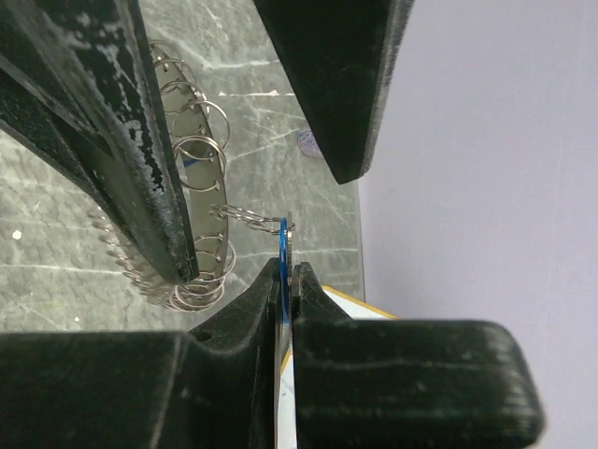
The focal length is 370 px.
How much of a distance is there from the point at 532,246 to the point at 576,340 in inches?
5.33

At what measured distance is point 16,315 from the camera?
0.33 meters

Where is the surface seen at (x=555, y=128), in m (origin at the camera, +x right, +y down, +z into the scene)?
(0.308, -0.115, 0.449)

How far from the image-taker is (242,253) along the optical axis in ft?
1.63

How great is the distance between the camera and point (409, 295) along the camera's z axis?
0.66m

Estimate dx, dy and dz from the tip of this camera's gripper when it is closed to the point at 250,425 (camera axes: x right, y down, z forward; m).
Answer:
(-0.006, 0.016, -0.090)

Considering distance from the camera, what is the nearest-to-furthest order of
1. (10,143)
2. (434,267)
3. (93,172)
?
(93,172) < (10,143) < (434,267)

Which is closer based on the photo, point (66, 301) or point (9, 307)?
point (9, 307)

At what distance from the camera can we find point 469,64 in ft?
1.65

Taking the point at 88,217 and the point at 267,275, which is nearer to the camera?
the point at 267,275

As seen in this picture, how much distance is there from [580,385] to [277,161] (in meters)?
0.51

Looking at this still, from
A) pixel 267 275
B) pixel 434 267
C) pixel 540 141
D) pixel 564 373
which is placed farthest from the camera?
pixel 434 267

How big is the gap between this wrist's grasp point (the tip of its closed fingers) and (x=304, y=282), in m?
0.04

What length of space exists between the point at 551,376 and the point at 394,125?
1.436 feet

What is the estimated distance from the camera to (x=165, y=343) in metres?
0.03

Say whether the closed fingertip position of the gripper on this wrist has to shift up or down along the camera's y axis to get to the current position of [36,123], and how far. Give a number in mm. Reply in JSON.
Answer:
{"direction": "up", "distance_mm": 38}

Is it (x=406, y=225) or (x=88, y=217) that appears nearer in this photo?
(x=88, y=217)

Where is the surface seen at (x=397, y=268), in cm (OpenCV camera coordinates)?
(16.7, 8.6, 67.0)

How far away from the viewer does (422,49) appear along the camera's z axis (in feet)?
1.78

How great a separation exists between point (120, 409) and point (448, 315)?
655 mm

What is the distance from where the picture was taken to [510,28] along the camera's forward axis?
0.46m

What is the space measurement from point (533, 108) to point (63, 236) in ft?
1.82

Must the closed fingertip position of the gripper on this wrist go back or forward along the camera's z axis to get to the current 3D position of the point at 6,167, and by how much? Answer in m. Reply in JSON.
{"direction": "forward", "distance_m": 0.160}

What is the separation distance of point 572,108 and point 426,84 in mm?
194

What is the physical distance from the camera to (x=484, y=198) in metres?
0.53

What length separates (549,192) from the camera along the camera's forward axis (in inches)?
18.48

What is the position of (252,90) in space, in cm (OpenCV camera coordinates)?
(-7.0, -17.2, 47.9)
